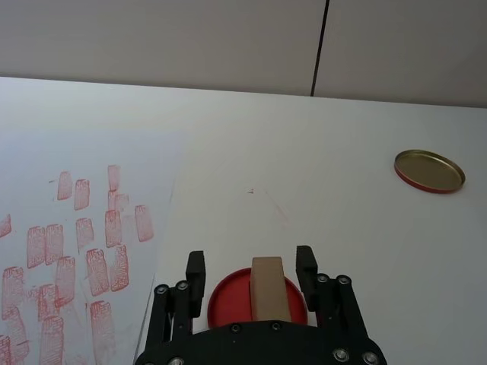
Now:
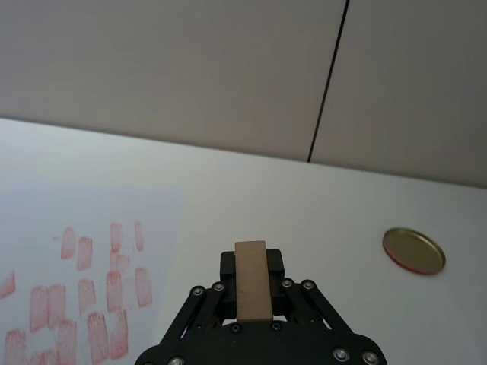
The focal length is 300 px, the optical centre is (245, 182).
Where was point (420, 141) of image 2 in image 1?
[432, 62]
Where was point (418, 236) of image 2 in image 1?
[434, 158]
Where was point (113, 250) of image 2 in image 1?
[111, 190]
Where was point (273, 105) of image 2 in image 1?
[268, 36]
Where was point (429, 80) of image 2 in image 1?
out of view
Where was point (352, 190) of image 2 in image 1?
[360, 119]
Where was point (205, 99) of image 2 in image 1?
[195, 37]
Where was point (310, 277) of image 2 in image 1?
[317, 202]
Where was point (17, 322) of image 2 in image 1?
[16, 260]
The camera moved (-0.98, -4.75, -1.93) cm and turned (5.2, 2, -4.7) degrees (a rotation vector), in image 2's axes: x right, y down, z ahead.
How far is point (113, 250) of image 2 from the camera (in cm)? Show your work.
Match in image 1: (111, 190)
Lens distortion: small
Corrected for the turn = (111, 190) rotated by (-5.2, -2, 4.7) degrees = (96, 206)
Shift in y = 206 - 250 = -44 px
Pixels from centre = 206 - 182 = 24 px
Depth = (focal length × move down - pixels from centre × move ahead) / shift = (300 × (-4.75) - 24 × (-1.93)) / (-44) = (-1425 - (-46.32)) / (-44) = -1378.68 / (-44) = 31.3 cm
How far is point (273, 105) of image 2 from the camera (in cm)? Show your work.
Match in image 1: (268, 36)
Lens distortion: small
Corrected for the turn = (268, 36) rotated by (-5.2, -2, 4.7) degrees = (267, 70)
Shift in y = 70 - 105 = -35 px
Pixels from centre = 70 - 182 = -112 px
Depth = (focal length × move down - pixels from centre × move ahead) / shift = (300 × (-4.75) - (-112) × (-1.93)) / (-35) = (-1425 - 216.16) / (-35) = -1641.16 / (-35) = 46.9 cm
